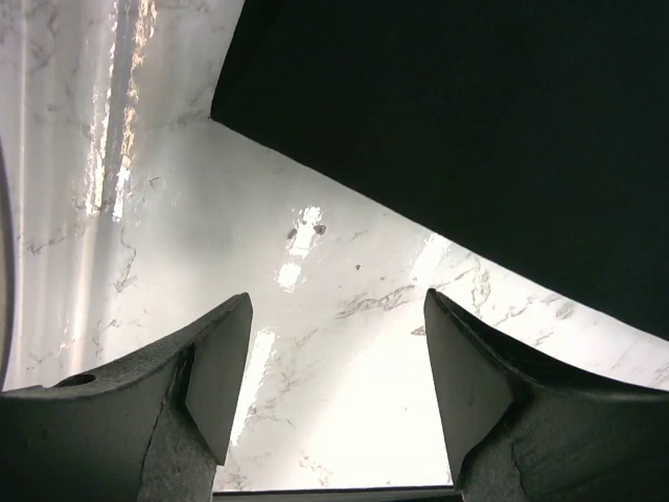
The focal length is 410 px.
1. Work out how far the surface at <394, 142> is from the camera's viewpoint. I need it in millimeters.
162
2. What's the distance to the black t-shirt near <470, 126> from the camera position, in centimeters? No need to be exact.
17
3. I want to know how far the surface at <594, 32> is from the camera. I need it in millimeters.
160
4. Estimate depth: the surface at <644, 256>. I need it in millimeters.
235
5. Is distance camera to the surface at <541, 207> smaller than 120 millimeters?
No
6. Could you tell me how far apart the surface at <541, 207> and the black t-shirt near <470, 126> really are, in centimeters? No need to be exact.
6
